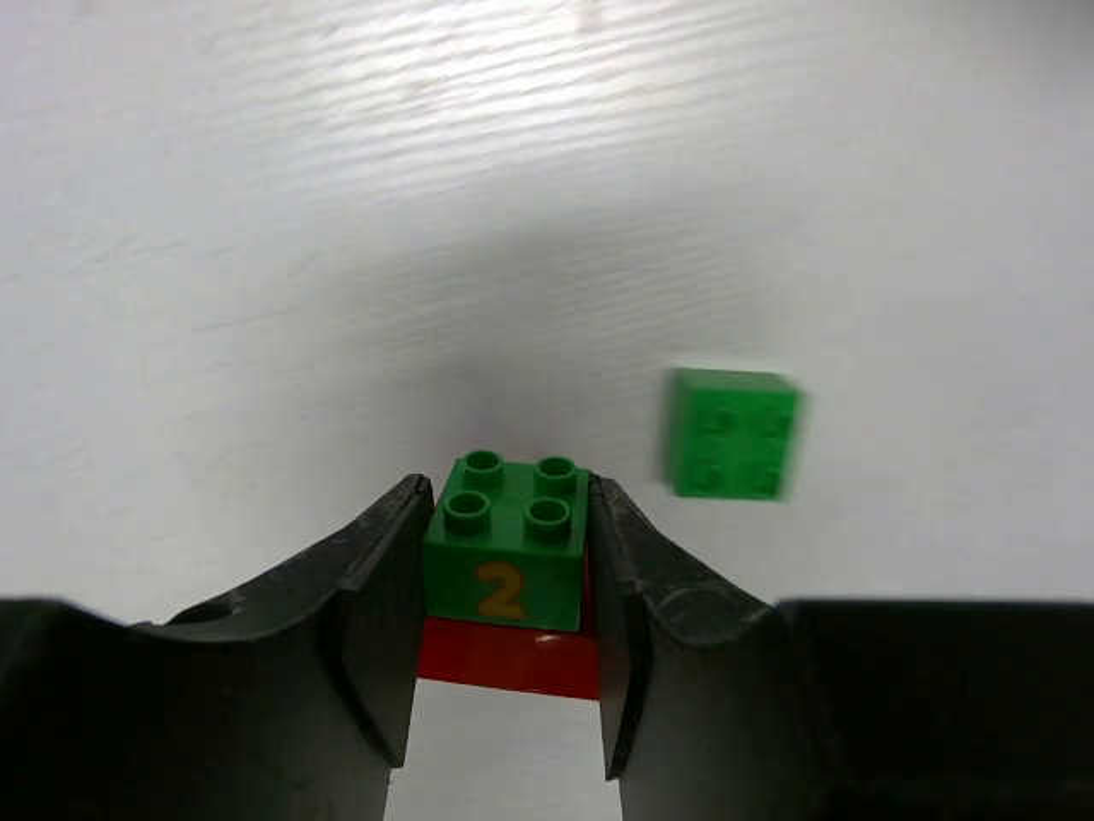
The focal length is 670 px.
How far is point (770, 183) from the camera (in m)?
0.17
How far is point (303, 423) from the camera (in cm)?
19.2
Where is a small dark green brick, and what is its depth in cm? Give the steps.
Location: (730, 418)
Edge pixels: (728, 498), (738, 372)
Apparent size = sqrt((738 - 728)^2 + (498 - 372)^2) = 126 px
True size: about 3.4 cm
Distance = focal length * true size / apparent size = 670 * 3.4 / 126 = 18.1 cm
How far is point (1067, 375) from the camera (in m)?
0.20
